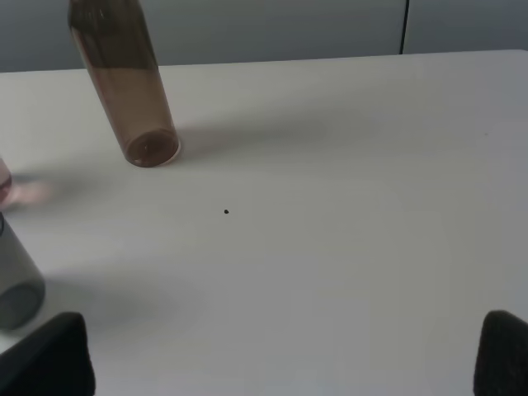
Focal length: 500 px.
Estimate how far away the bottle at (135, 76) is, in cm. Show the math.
True size ≈ 6.2 cm
Opposite edges: (95, 88), (158, 70)
Apparent size = √((158 - 95)² + (88 - 70)²) = 66 px
Depth = focal length × true size / apparent size = 500 × 6.2 / 66 = 47.0 cm
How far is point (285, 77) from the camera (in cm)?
65.4
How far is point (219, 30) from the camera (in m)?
0.783
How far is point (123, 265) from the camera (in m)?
0.457
